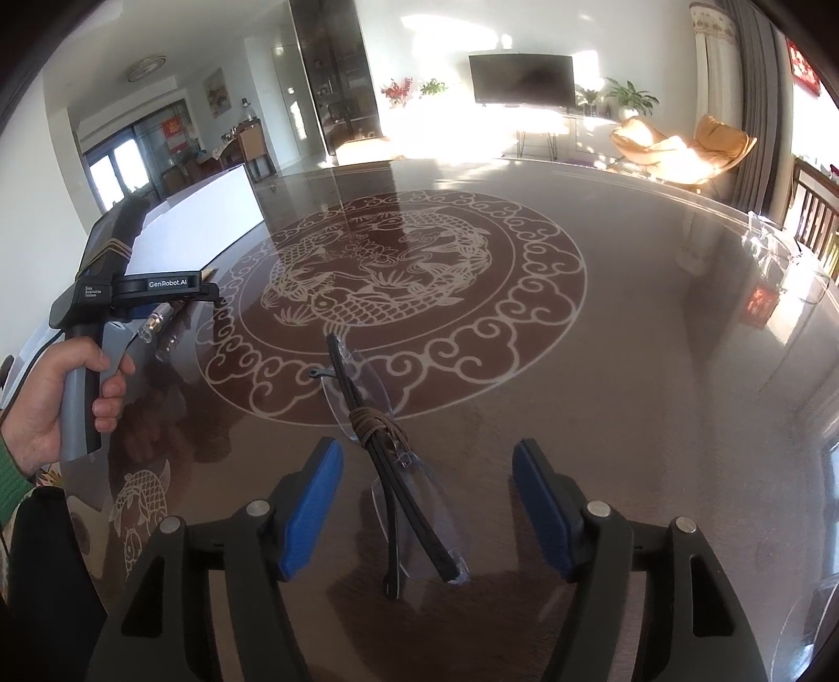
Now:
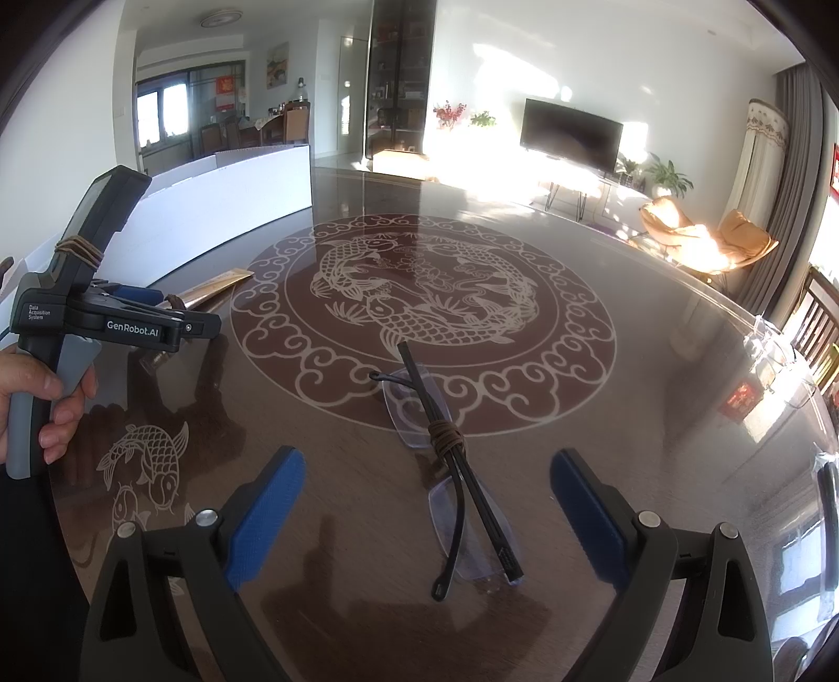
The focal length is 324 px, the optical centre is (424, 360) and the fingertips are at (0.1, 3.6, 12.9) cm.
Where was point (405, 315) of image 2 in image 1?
[348, 303]
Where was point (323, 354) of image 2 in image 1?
[272, 364]
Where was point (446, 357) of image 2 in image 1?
[389, 335]
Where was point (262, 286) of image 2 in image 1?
[220, 313]
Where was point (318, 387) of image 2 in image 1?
[268, 398]
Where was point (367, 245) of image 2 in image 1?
[313, 243]
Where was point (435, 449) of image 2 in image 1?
[359, 443]
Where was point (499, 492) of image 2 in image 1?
[451, 474]
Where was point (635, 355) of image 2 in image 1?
[610, 279]
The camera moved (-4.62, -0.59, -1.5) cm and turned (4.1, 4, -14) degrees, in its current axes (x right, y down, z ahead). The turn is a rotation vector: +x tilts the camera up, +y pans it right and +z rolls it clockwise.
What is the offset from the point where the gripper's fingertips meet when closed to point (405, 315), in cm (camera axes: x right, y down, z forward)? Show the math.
Match in image 1: (348, 303)
Lens distortion: small
With the camera's turn undone = (348, 303) rotated by (-4.1, -4, 14) degrees = (338, 306)
Shift in x = 338 - 405 = -67 px
Pixels from centre = 338 - 424 = -86 px
Depth = (focal length * move right - pixels from centre * move ahead) / shift = (324 * (-4.62) - (-86) * (-1.5)) / (-67) = (-1496.88 - 129) / (-67) = -1625.88 / (-67) = 24.3 cm
Right of the camera = (x - centre x) * depth / focal length = (405 - 424) * 24.3 / 324 = -1.4 cm
Down from the camera = (y - centre y) * depth / focal length = (315 - 360) * 24.3 / 324 = -3.4 cm
From the fingertips = (right, down, depth) - fingertips = (-1.4, -3.4, 24.3) - (0.1, 3.6, 12.9) = (-1.5, -7.0, 11.4) cm
Between the fingers? no
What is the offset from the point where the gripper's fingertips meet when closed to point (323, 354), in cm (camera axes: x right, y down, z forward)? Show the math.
Match in image 1: (272, 364)
Lens distortion: too large to triangulate
Depth: about 20.3 cm
Right of the camera: about -6.5 cm
Down from the camera: about -0.4 cm
From the fingertips = (right, down, depth) - fingertips = (-6.5, -0.4, 20.3) - (0.1, 3.6, 12.9) = (-6.6, -4.0, 7.4) cm
Between the fingers? no
